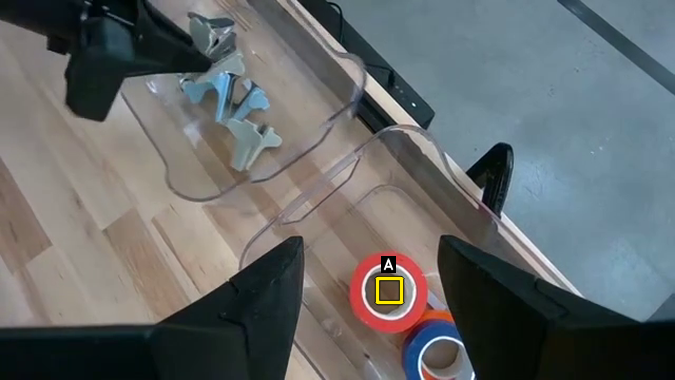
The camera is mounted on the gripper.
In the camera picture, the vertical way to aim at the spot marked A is down.
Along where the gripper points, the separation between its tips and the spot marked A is 164 millimetres.
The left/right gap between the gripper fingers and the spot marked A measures 32 millimetres to the right.
